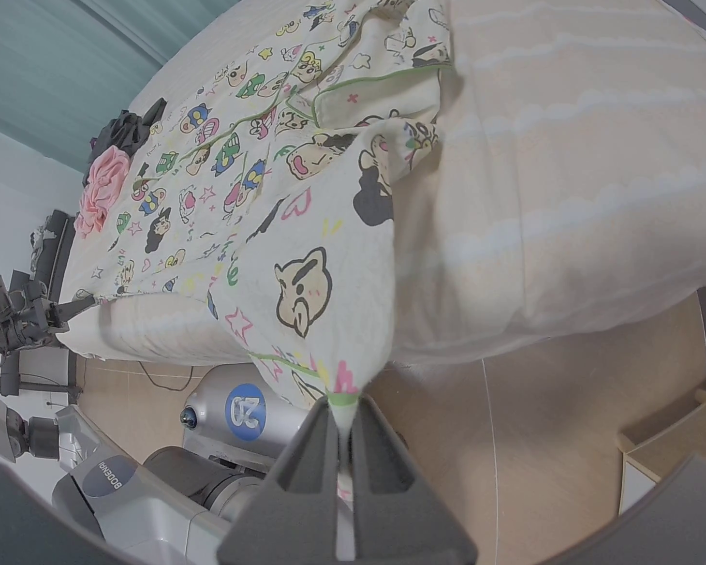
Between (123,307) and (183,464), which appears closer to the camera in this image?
(183,464)

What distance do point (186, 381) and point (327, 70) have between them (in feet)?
3.422

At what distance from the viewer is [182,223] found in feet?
0.830

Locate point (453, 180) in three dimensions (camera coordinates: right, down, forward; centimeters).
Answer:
(6.5, -6.3, 14.6)

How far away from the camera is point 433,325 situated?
0.163m

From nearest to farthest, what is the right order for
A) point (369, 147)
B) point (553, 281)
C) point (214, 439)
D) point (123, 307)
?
point (369, 147) < point (553, 281) < point (123, 307) < point (214, 439)

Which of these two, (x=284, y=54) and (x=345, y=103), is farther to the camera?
(x=284, y=54)

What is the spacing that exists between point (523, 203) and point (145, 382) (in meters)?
1.431

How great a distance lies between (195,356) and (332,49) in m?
0.403

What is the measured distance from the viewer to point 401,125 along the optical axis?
11.5cm

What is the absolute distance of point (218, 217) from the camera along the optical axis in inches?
8.83

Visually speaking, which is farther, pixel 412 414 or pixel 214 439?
pixel 412 414

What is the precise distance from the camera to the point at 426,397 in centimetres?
51.7

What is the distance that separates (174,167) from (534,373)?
75.9 centimetres

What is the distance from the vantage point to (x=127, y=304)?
288 millimetres

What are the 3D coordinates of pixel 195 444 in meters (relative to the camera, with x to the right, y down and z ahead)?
(-0.308, 0.330, 0.395)

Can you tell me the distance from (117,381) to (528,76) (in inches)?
74.53

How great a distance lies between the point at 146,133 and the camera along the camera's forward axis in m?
0.439

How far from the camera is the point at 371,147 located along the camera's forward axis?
0.105 meters

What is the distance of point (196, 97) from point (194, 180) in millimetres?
273

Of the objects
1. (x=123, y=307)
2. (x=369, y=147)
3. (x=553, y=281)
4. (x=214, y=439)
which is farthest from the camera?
(x=214, y=439)

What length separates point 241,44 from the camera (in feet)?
1.202

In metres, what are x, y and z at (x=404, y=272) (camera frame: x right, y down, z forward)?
(0.030, -0.006, 0.148)
